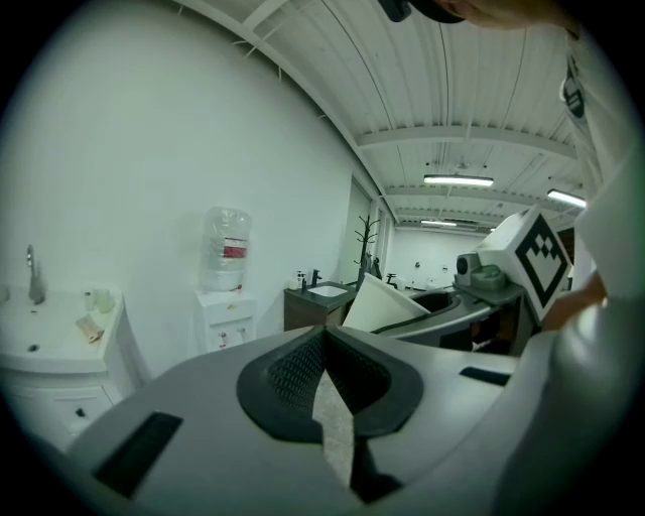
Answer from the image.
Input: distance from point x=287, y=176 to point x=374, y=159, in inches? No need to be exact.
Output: ~78 in
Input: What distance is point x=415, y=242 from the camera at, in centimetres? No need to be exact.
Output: ~476 cm
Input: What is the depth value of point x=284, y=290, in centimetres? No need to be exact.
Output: ~137 cm
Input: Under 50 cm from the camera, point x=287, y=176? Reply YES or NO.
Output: NO
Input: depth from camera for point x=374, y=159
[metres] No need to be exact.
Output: ~2.38 m
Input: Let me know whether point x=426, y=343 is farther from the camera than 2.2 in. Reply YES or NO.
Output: YES
